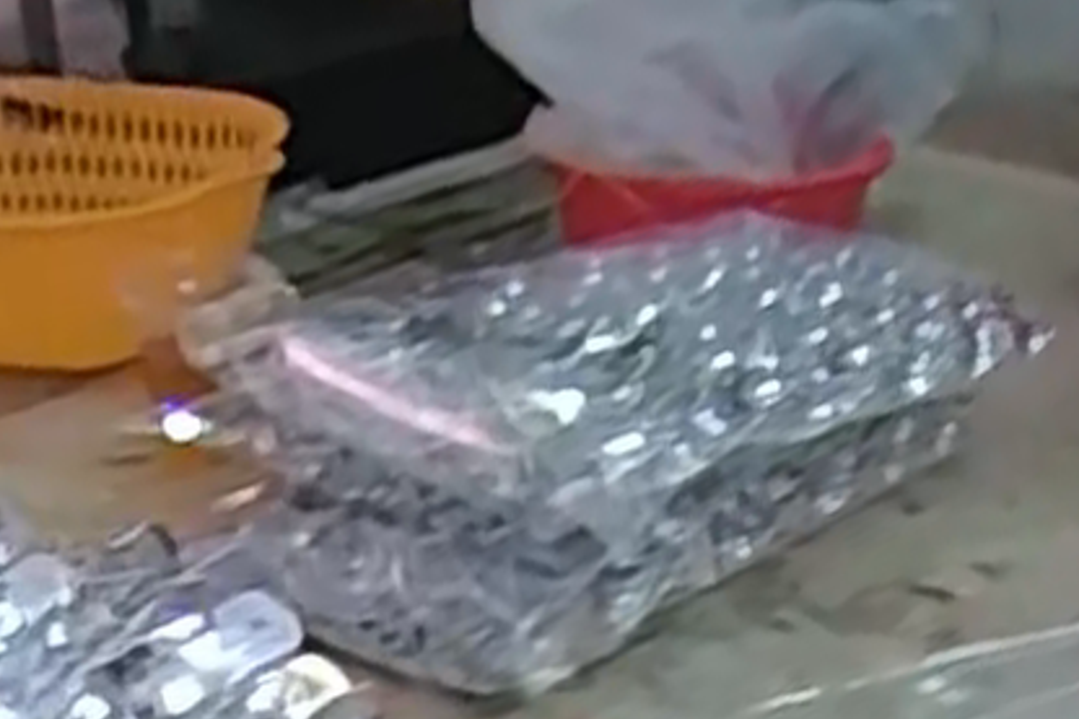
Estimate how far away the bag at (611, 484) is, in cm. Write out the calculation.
Edge pixels: (219, 431), (1040, 345)
Physical span ~ 32.8 cm
Span in pixels = sqrt((1040 - 219)**2 + (431 - 345)**2) = 825 px
Focal length ~ 1950 px
Distance = focal length * physical span / span in pixels = 1950 * 32.8 / 825 = 77.5 cm
